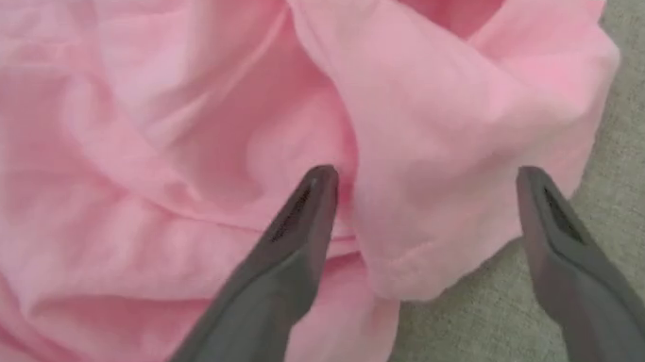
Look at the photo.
Query: Estimate the true distance between the spot at pixel 137,249 and the garment at pixel 205,64. Use centimeters.
Result: Roughly 4.6cm.
Query: Guess how far the garment at pixel 205,64 is from the lens. Use centimeters.
Result: Looks like 9.8cm.
Query: Give me the difference in range between the spot at pixel 107,121 and the spot at pixel 182,102, the first being farther. Use centimeters.
Result: by 2.8cm
